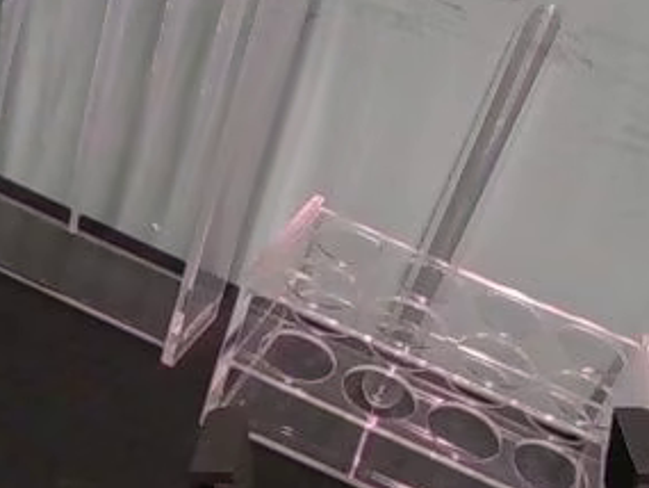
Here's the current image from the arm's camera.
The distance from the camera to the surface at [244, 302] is thirty-two centimetres.
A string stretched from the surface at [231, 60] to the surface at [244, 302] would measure twelve centimetres.
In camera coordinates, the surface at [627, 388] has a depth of thirty-eight centimetres.
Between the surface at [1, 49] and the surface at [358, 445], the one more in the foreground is the surface at [358, 445].
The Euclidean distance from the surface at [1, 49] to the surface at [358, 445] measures twenty-four centimetres.
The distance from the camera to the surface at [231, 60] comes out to thirty-nine centimetres.
